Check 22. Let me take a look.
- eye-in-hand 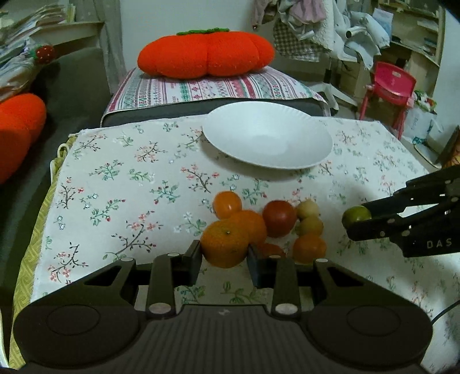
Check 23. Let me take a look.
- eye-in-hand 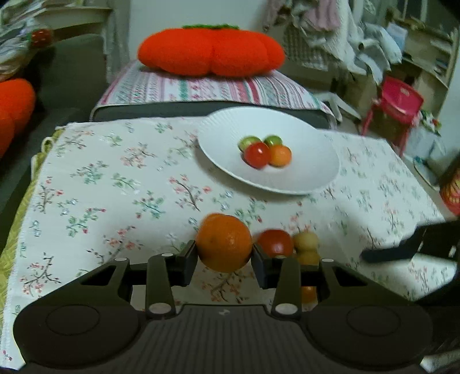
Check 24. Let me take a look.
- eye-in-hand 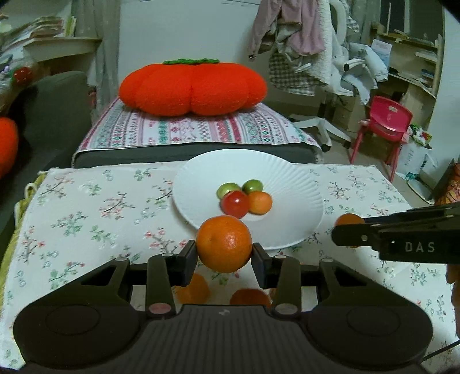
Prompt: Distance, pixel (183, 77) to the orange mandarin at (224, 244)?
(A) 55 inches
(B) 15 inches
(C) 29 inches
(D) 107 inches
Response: B

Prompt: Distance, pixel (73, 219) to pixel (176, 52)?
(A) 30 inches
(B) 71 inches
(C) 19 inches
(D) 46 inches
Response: B

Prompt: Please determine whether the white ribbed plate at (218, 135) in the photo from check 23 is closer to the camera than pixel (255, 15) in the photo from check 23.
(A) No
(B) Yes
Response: B

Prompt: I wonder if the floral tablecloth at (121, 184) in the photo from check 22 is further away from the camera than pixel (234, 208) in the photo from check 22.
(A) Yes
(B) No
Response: A

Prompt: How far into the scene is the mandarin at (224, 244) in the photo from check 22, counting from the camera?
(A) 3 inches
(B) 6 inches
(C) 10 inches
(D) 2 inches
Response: B

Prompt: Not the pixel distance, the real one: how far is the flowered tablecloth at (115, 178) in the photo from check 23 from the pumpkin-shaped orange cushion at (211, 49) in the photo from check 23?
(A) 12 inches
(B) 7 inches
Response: A

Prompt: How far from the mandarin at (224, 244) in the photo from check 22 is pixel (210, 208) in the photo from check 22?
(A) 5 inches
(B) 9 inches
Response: A

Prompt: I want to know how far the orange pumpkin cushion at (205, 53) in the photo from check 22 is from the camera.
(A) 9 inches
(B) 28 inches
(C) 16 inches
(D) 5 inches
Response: C

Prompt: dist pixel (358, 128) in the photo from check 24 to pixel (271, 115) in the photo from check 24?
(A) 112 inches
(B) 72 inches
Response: B

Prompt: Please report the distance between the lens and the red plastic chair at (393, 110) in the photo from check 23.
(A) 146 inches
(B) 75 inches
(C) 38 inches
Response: C

